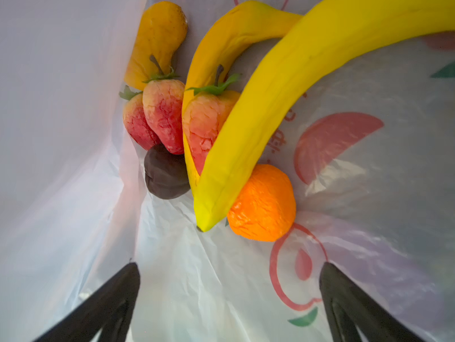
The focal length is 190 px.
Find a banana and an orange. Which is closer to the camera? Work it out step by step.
Banana: pixel (277, 103), depth ≈ 10.9 cm
Orange: pixel (262, 204), depth ≈ 13.4 cm
Compare the depths: 10.9 < 13.4
Closer: banana
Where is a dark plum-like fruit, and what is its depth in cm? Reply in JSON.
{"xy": [165, 174], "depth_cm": 19.5}
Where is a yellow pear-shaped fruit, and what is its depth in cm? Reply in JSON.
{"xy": [156, 38], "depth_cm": 17.7}
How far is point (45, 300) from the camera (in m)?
0.293
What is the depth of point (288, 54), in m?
0.100
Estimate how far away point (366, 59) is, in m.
0.109
